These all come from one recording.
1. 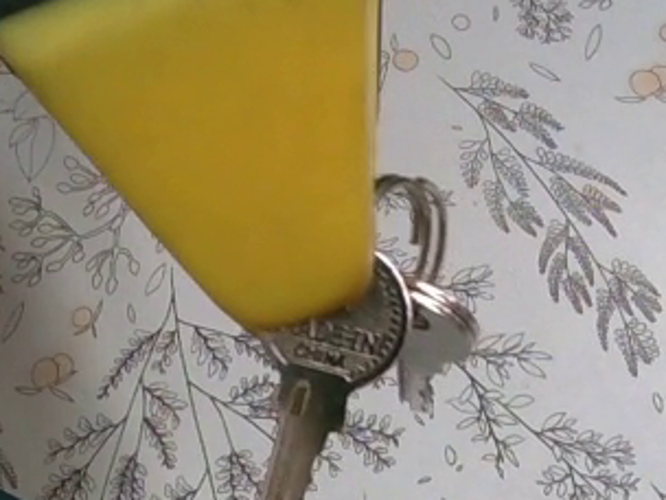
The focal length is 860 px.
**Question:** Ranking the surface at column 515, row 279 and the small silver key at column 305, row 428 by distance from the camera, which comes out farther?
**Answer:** the surface at column 515, row 279

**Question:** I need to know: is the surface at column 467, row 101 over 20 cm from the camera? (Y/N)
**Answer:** Y

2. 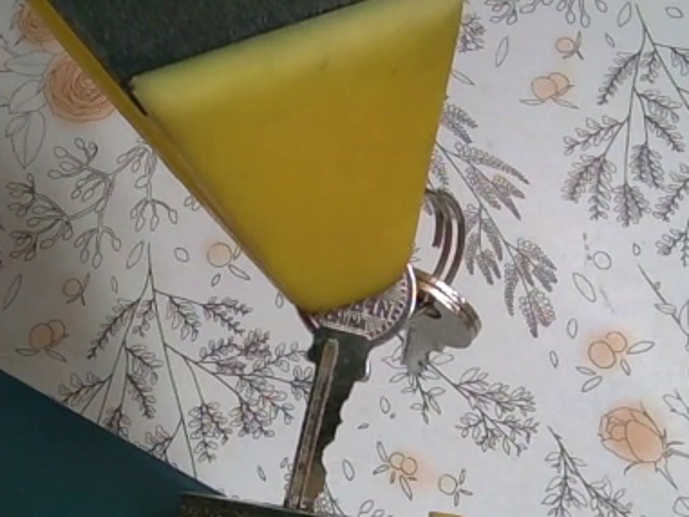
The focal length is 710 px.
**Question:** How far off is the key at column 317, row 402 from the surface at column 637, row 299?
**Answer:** about 16.7 cm

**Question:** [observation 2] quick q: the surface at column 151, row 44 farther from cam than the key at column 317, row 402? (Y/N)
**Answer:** N

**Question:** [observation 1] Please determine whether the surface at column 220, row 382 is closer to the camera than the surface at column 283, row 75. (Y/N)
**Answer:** N

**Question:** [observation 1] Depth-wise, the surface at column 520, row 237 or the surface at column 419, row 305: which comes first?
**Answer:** the surface at column 419, row 305

